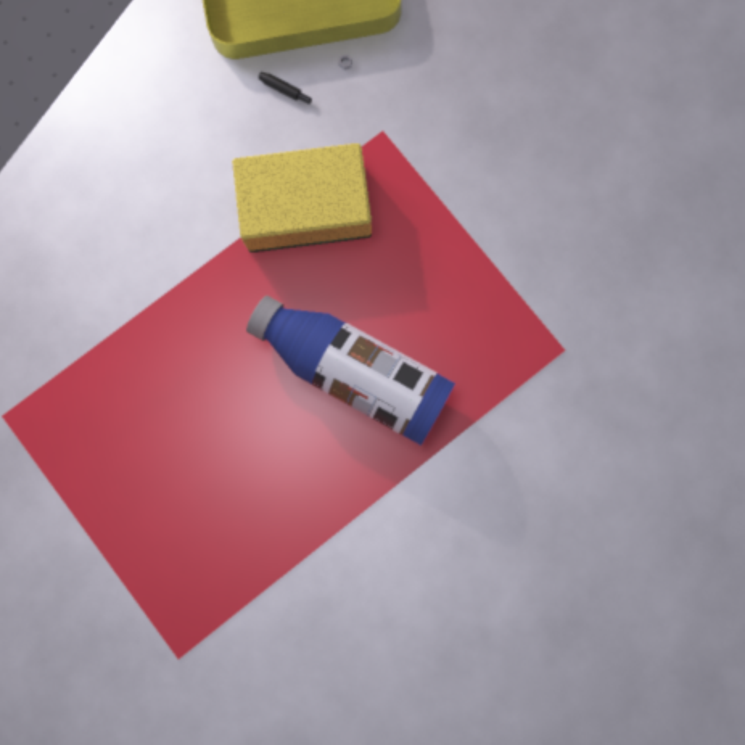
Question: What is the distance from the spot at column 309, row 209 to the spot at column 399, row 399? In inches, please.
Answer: 5.9 inches

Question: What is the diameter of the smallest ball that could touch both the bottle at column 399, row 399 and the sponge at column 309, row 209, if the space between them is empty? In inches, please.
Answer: 1.6 inches

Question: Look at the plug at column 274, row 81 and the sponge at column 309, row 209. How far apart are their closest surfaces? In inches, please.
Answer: 1.9 inches

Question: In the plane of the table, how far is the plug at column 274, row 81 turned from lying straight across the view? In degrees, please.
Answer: 28°

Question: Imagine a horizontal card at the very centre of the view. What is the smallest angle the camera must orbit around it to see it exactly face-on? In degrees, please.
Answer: 8°

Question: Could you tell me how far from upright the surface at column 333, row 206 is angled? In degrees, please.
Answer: 90°

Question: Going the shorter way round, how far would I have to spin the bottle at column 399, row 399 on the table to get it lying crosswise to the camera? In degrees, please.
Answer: 29°

